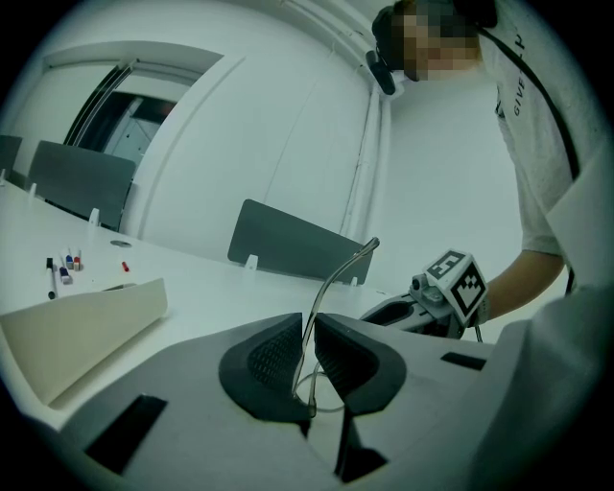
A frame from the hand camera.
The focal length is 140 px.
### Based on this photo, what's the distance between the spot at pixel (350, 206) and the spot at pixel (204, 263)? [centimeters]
roughly 86.0 cm

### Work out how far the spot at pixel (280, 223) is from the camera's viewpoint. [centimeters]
roughly 58.2 cm

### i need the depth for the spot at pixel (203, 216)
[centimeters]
roughly 53.1 cm

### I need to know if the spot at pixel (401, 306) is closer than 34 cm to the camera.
yes

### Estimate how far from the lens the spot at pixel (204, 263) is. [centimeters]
roughly 42.7 cm

